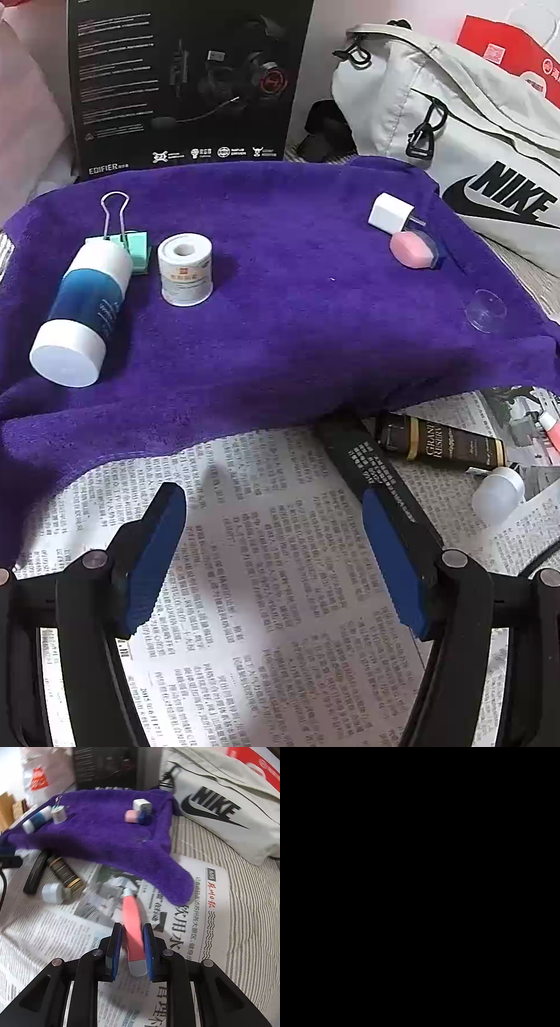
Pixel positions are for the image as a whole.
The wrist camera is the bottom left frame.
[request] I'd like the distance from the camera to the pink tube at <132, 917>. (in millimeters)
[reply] 118 mm from the camera.
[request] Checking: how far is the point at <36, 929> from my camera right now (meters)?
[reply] Its depth is about 0.112 m.
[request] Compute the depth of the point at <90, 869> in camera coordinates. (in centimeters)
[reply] Somewhere near 16.3 cm.
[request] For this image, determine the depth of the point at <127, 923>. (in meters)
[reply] Its depth is about 0.113 m.
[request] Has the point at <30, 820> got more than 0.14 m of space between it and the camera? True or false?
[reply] true
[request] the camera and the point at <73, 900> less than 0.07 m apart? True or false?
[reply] false
